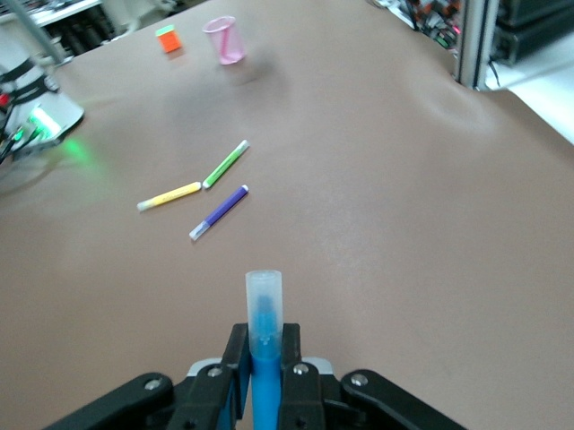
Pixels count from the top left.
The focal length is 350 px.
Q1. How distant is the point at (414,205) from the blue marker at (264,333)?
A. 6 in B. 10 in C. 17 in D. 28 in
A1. C

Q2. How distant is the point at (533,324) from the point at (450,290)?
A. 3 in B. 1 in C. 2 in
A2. A

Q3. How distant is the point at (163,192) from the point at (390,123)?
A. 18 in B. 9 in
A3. A

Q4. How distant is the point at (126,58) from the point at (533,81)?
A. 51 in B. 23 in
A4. A

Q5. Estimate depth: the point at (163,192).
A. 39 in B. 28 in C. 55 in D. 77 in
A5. B

